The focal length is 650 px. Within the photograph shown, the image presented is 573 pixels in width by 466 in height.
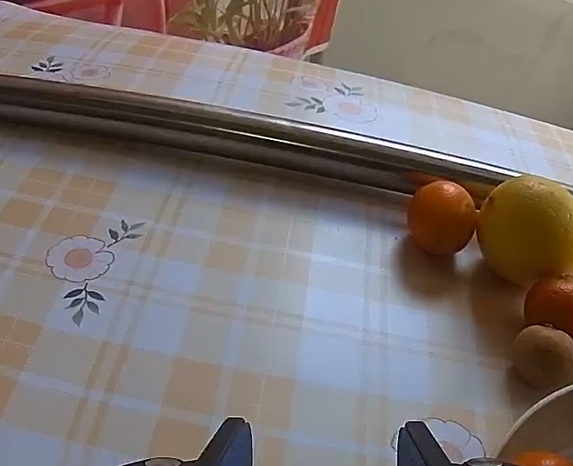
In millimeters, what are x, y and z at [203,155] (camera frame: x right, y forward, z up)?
(-46, 358, 43)

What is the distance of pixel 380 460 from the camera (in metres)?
0.229

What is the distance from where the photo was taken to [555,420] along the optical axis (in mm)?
227

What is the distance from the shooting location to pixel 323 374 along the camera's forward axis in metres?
0.258

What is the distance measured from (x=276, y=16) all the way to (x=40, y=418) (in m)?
0.955

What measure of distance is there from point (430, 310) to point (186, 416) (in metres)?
0.127

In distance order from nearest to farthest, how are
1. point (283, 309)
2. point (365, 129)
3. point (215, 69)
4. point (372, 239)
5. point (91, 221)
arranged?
point (283, 309)
point (91, 221)
point (372, 239)
point (365, 129)
point (215, 69)

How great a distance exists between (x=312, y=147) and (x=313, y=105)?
3.69 inches

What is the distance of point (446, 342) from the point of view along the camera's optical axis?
0.282 metres

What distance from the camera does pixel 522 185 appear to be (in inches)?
11.82

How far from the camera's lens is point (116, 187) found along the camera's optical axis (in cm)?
33.0

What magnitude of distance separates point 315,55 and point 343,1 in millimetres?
172

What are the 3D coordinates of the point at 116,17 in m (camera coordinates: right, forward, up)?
(-0.213, 0.764, 0.270)

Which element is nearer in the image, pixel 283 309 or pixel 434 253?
pixel 283 309

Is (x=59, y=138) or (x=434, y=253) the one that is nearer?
(x=434, y=253)

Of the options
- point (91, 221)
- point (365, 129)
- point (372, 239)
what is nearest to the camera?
point (91, 221)

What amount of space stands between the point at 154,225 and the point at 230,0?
0.743m

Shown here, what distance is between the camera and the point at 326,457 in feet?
0.742

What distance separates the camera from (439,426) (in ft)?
0.804

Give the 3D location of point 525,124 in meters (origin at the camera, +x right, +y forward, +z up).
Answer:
(0.188, 0.489, 0.088)

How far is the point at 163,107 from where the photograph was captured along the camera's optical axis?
0.351m

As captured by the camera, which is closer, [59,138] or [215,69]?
[59,138]

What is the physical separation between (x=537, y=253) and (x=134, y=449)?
202mm
